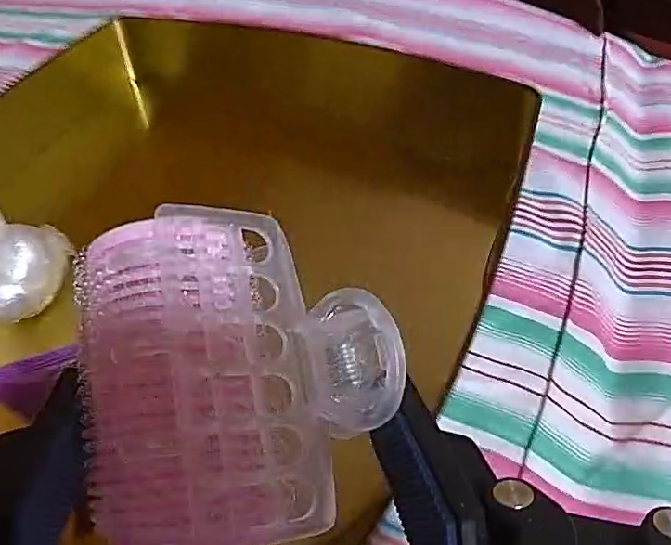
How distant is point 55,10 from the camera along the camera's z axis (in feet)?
1.529

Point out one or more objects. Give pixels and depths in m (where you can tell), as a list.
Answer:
- gold tin tray (329, 98): 0.308 m
- white wrapped ball (17, 272): 0.196 m
- clear clip (208, 377)
- purple packet (21, 372): 0.170 m

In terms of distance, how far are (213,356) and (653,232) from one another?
0.840 feet

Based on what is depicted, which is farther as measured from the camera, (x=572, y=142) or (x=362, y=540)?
(x=572, y=142)

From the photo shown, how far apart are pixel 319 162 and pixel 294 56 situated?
0.203 ft

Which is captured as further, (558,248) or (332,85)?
(332,85)

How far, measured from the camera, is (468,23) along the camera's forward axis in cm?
39.5

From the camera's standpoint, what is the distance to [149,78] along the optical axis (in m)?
0.352

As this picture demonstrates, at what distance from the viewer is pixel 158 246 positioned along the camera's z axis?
106 millimetres

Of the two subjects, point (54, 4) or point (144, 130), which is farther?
point (54, 4)

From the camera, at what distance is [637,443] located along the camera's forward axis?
0.194 m

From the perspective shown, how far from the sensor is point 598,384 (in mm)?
212

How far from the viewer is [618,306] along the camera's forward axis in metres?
0.238

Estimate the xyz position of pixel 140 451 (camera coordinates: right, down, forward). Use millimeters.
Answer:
(-33, 32, 93)

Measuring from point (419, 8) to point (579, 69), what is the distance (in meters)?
0.135

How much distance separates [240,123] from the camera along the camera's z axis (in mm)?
321

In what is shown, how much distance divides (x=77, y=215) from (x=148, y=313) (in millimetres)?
203

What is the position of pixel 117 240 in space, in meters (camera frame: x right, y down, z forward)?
(-0.042, -0.006, 0.105)
